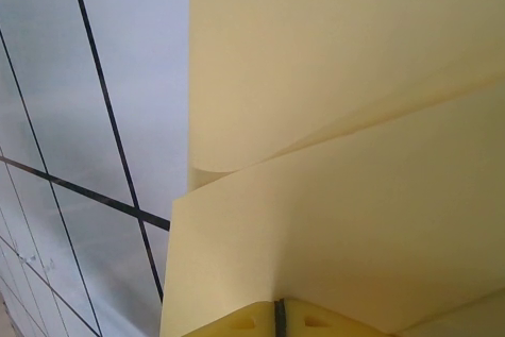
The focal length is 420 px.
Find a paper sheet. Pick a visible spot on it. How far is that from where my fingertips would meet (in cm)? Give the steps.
Where the fingertips would meet: at (283, 324), depth: about 9.3 cm
Paper sheet: at (388, 223), depth: about 6.6 cm
Ahead = object depth - fingertip depth = 6.6 - 9.3 = -2.7 cm
Right of the fingertips: about 1.6 cm
Down from the fingertips: about -2.6 cm
Straight-line distance = sqrt(ahead^2 + right^2 + down^2) = sqrt((-2.7)^2 + 1.6^2 + (-2.6)^2) = 4.1 cm
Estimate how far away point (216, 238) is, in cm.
10.3
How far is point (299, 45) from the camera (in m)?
0.067
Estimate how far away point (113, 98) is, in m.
0.124
